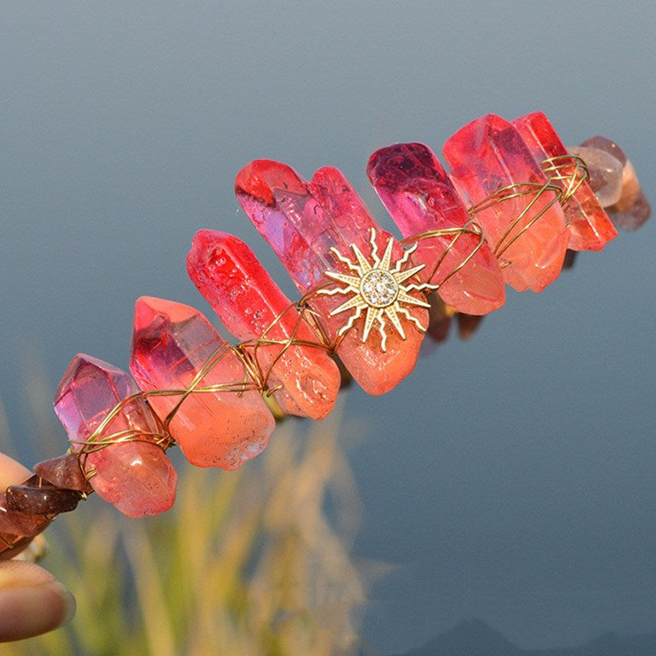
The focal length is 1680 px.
How broad is the coral-colored crystal located at x=312, y=257?
[a] 3.6cm
[b] 1.7cm
Answer: [b]
The coral-colored crystal located at x=312, y=257: how long?
[a] 8.9cm
[b] 17.7cm
[c] 2.2cm
[d] 4.4cm
Answer: [d]
depth of the gold sun charm
[a] 28.7cm
[b] 43.3cm
Answer: [a]
Tell me how wide the gold sun charm is. Give it in cm.
Answer: 1.8cm
